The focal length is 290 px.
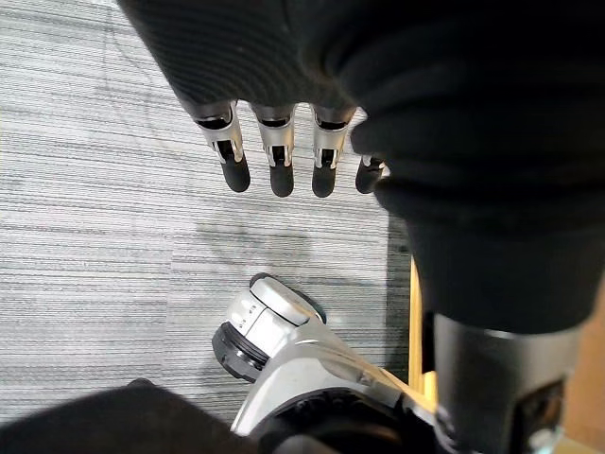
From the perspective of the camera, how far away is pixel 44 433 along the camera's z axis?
39mm

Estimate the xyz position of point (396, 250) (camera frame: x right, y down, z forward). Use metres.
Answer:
(0.193, 0.031, 0.639)

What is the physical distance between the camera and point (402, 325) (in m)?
0.624

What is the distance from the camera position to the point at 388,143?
0.060 metres

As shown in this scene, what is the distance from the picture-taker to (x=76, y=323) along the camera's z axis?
0.486m

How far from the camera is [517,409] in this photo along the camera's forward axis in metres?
0.072

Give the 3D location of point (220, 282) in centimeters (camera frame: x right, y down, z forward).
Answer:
(-17.3, 8.8, 54.3)

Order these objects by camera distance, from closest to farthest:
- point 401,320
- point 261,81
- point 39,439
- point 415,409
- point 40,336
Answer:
point 39,439
point 261,81
point 415,409
point 40,336
point 401,320

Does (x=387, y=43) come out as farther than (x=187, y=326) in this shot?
No

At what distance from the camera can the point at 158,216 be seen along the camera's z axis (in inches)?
20.92

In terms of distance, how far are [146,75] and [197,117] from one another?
58.7cm

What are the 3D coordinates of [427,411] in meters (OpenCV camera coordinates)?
(0.060, 0.090, 0.146)

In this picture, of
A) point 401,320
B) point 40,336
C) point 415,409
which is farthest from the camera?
point 401,320

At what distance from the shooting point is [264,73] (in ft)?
0.254

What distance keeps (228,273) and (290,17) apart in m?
0.526

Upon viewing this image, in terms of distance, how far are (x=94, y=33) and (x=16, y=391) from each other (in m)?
0.654

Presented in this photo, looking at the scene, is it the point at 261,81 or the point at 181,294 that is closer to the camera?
the point at 261,81

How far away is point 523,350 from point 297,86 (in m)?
0.089

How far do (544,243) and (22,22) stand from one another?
0.841 metres

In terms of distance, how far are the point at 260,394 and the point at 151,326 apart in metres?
0.418

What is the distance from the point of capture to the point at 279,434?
127 mm

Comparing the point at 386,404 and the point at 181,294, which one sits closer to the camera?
the point at 386,404

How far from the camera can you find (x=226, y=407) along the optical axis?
1.723ft
